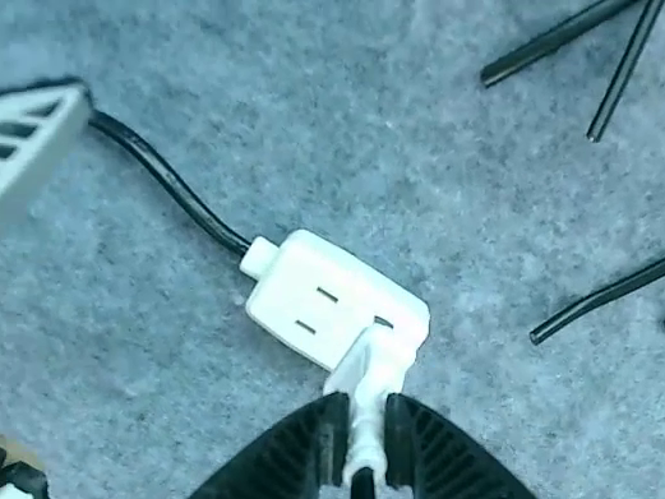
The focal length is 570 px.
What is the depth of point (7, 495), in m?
0.197
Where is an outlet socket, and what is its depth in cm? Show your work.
Location: (322, 306)
Endpoints: (299, 353), (359, 260)
Apparent size = √((359 − 299)² + (353 − 260)²) = 111 px
Real size ≈ 3.3 cm
Depth = focal length × real size / apparent size = 570 × 3.3 / 111 = 16.9 cm
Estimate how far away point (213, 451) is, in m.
0.201
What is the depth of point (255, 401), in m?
0.194
